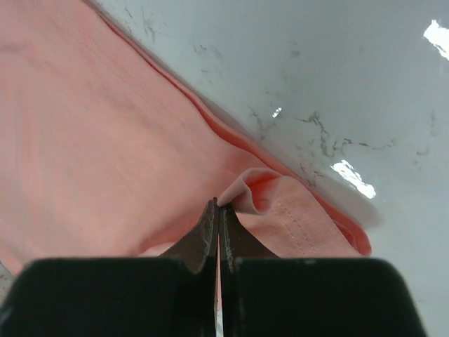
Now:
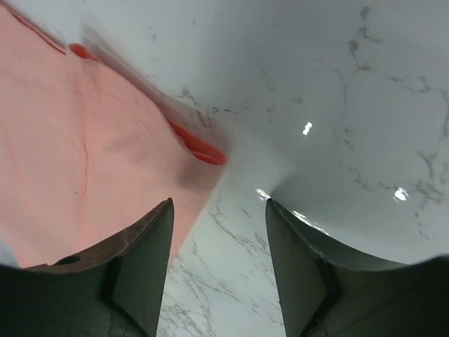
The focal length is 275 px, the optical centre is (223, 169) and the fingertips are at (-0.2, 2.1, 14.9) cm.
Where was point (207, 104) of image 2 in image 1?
[339, 134]
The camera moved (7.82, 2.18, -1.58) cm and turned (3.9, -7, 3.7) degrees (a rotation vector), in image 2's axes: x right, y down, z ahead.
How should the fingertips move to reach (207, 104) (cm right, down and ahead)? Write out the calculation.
Same point in image 1: (339, 134)
Lens distortion: small
With the camera's turn undone = (339, 134) rotated by (-3.9, 7, -3.7) degrees = (378, 142)
Parallax in x = 378 - 207 = 171 px
Pixels from centre = 378 - 223 = 155 px
Depth = (focal length × move right - pixels from centre × move ahead) / parallax = (275 × 7.82 - 155 × (-1.58)) / 171 = (2150.5 - (-244.9)) / 171 = 2395.4 / 171 = 14.0 cm
Right of the camera = (x - centre x) × depth / focal length = (207 - 223) × 14.0 / 275 = -0.8 cm
Down from the camera = (y - centre y) × depth / focal length = (104 - 169) × 14.0 / 275 = -3.3 cm
Offset = (right, down, depth) - fingertips = (-0.8, -3.3, 14.0) - (-0.2, 2.1, 14.9) = (-0.6, -5.4, -0.9) cm
Between the fingers? no
